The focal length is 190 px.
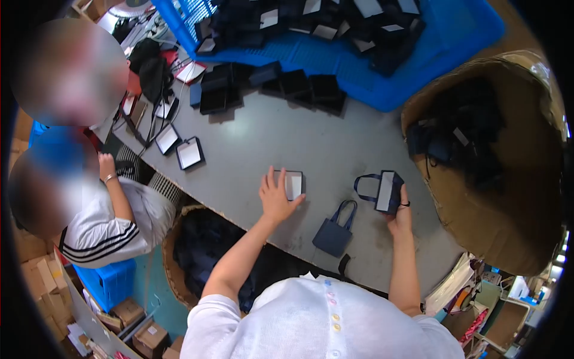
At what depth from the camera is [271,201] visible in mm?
489

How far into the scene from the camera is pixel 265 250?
2.209 ft

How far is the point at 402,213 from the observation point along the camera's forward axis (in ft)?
1.25

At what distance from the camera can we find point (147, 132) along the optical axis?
516 mm

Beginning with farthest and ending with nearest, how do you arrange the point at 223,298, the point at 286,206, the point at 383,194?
the point at 286,206 → the point at 383,194 → the point at 223,298

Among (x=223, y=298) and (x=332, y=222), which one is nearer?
(x=223, y=298)

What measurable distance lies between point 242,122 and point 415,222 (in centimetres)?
74.4

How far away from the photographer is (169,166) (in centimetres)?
53.5

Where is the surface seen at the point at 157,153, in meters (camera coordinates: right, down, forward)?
(-0.498, -0.106, 0.530)

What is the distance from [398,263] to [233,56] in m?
0.84

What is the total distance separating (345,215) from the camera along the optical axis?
23.09 inches

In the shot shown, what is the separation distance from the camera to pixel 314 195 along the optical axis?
57.5 centimetres

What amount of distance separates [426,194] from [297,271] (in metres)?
0.57

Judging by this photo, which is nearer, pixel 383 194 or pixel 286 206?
pixel 383 194

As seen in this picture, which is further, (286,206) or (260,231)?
(286,206)

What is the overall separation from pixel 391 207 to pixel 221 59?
2.402 feet

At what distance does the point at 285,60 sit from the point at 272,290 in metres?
0.70

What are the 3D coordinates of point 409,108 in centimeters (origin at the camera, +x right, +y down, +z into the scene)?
(37.3, -24.3, 48.0)

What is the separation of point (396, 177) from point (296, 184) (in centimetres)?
29.5

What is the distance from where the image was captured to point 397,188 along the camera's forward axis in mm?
378

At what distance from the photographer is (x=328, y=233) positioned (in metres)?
0.57

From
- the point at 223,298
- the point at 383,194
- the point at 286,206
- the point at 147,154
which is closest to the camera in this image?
the point at 223,298

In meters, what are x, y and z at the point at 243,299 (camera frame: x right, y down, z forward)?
(-0.126, 0.284, 0.378)
